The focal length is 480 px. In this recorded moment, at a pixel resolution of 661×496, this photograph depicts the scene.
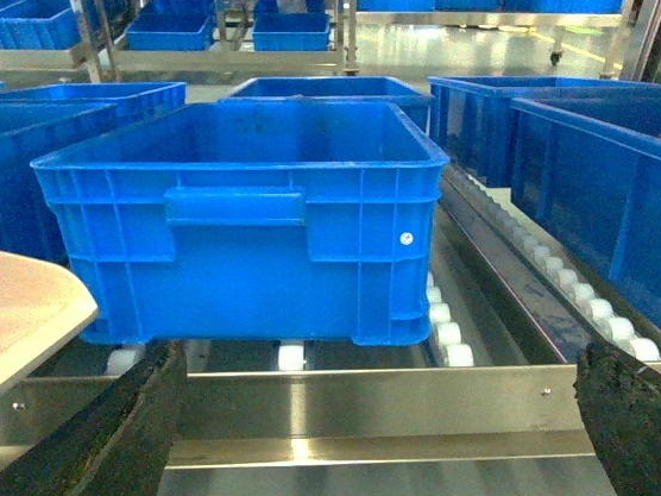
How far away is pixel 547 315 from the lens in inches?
17.24

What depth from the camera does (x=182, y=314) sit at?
40.9cm

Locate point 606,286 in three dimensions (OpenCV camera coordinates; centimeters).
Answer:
(33.6, 4.7, 57.4)

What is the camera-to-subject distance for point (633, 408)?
0.263 feet

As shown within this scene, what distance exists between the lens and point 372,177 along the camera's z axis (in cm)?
35.3

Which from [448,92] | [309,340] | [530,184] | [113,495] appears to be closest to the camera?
[113,495]

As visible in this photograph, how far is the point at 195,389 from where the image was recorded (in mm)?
364

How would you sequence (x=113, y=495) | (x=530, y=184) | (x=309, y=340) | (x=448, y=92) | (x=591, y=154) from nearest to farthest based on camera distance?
(x=113, y=495) < (x=309, y=340) < (x=591, y=154) < (x=530, y=184) < (x=448, y=92)

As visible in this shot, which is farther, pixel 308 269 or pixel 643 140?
pixel 643 140

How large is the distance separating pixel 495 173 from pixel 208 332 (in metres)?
0.620

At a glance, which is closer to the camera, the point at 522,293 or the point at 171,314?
the point at 171,314

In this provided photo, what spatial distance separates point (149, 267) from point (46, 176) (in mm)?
101

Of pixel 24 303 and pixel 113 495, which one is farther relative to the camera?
pixel 24 303

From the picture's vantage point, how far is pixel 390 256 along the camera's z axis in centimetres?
38.1

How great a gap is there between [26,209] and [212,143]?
30.7 centimetres

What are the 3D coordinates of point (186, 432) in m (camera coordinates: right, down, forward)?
(-0.117, 0.150, 0.385)

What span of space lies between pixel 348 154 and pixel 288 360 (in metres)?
0.446

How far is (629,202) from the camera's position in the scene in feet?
1.571

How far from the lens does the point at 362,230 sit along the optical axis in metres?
0.371

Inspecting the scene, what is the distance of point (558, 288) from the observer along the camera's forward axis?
1.823ft

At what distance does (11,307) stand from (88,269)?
3.06 inches

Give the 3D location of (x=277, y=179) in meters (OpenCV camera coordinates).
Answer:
(-0.039, -0.051, 0.355)

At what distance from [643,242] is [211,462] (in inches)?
17.99
